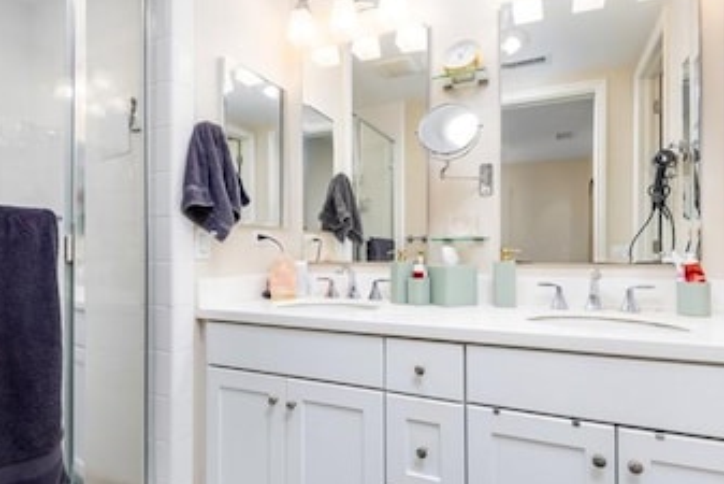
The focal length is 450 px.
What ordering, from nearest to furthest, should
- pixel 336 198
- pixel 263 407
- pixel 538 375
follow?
pixel 538 375, pixel 263 407, pixel 336 198

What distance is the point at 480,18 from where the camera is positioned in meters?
1.66

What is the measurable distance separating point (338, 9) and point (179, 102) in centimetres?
80

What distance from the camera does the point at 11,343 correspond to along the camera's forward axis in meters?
1.03

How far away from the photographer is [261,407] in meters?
1.34

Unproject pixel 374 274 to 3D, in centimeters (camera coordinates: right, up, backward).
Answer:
(5, -13, -179)

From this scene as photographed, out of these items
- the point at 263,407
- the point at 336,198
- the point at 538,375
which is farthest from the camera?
the point at 336,198

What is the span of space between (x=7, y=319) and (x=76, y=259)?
29 centimetres

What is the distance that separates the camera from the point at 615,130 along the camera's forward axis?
148 centimetres

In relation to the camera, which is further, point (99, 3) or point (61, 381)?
point (99, 3)

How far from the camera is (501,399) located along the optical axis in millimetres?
1038

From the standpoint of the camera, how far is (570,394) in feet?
3.21

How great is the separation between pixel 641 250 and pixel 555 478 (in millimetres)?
817

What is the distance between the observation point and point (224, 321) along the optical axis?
1418 millimetres

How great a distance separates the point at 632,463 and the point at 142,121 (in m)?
1.63

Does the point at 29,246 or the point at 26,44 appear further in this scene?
the point at 26,44

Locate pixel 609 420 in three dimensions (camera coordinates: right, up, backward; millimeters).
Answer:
(527, -381, -942)

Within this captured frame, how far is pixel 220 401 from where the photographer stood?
141 centimetres

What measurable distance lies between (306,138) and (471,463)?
4.61ft

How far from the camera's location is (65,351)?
1.25m

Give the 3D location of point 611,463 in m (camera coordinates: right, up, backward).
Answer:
(0.53, -0.47, -0.94)

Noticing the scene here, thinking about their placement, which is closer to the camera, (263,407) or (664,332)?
(664,332)

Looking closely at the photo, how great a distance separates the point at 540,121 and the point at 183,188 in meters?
1.23
